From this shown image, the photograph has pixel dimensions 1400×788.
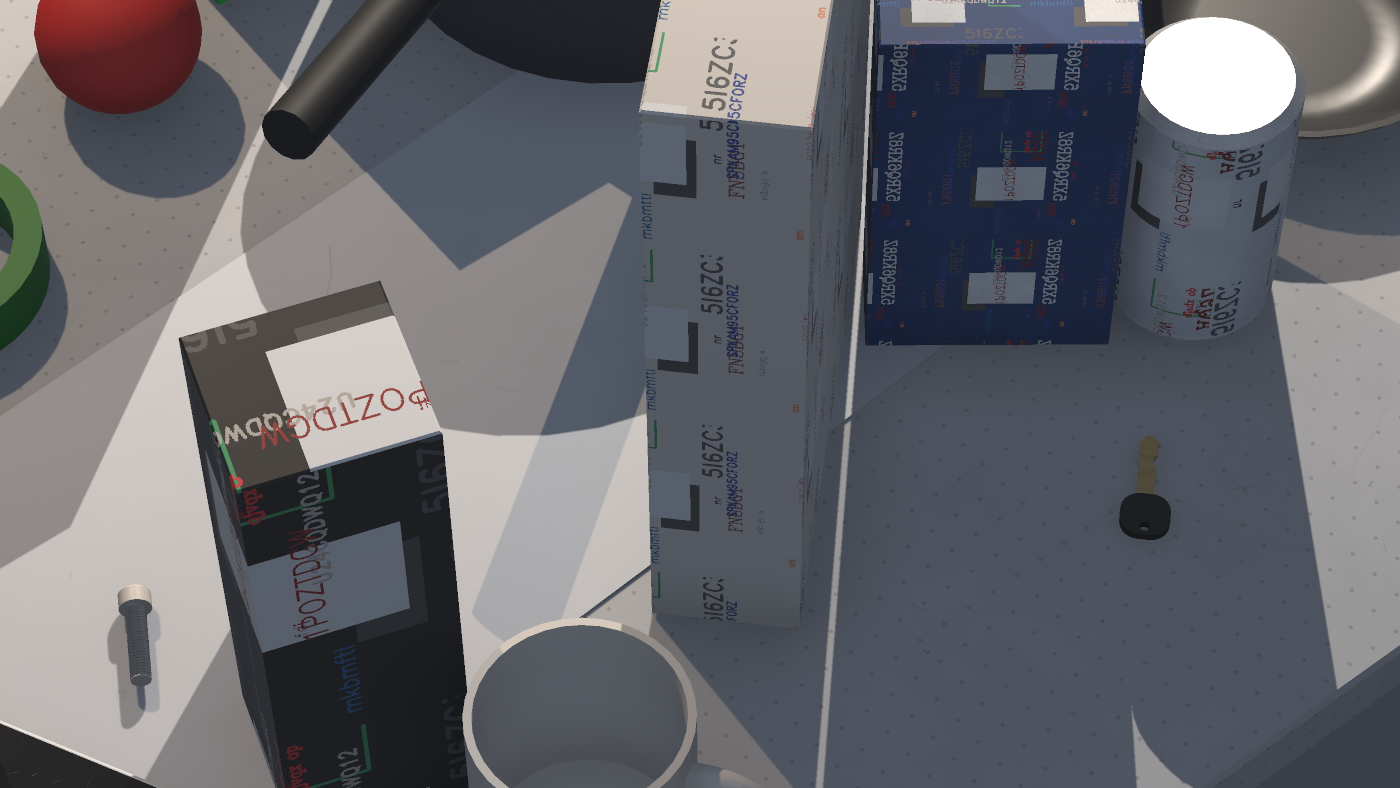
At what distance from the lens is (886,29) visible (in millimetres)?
1413

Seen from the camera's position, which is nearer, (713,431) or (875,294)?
(713,431)

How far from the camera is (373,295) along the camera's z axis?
1290mm

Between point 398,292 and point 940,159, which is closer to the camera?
point 940,159

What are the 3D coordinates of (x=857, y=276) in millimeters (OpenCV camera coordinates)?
(62, -46, 1569)

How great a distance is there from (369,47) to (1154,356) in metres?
0.330

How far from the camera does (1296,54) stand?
1.635 m

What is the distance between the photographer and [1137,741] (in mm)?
1440

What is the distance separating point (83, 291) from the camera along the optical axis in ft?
5.145

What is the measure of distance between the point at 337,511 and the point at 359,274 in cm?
31.3

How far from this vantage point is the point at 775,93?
1251 mm

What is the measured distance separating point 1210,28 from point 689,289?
0.278 meters

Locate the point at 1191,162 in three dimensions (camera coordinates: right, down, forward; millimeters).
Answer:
(181, -85, 1463)

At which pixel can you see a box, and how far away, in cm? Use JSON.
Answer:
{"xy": [998, 169], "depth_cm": 146.3}

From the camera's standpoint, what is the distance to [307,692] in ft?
4.407

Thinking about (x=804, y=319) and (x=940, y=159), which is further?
(x=940, y=159)

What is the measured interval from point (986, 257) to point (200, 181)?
1.074ft

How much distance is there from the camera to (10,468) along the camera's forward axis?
1.515 meters
